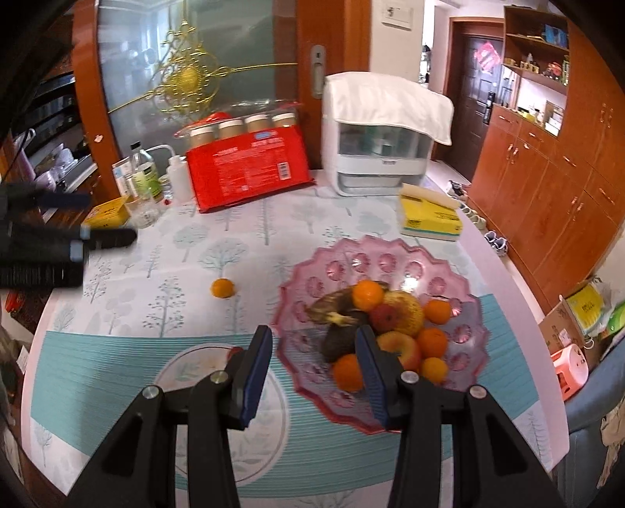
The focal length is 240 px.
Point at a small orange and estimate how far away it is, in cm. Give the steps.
Position in the image: (367, 293)
Edge pixels: (355, 306), (378, 283)
Span in pixels = sqrt((378 - 355)^2 + (306 - 283)^2) = 33 px
Physical span: about 4.0 cm
Distance from the camera = focal length * physical span / span in pixels = 240 * 4.0 / 33 = 29.1 cm
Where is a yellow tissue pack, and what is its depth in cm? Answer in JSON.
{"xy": [111, 214], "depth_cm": 48.3}
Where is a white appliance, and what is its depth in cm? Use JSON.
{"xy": [383, 122], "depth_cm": 39.0}
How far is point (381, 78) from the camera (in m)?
0.37
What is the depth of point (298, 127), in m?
0.51
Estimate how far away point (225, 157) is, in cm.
46.1
